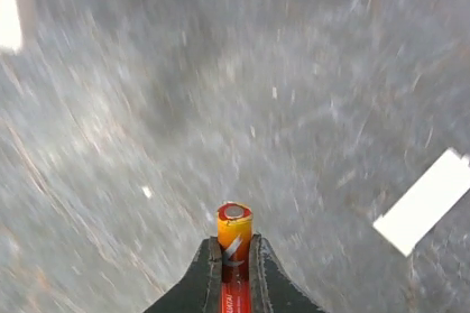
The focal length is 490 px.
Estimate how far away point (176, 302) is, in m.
0.09
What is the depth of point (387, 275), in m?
0.28
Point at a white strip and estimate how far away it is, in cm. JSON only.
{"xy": [451, 176], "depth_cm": 27.4}
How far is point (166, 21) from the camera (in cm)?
29.2
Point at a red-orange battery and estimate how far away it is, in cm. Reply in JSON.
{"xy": [232, 212], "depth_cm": 14.0}
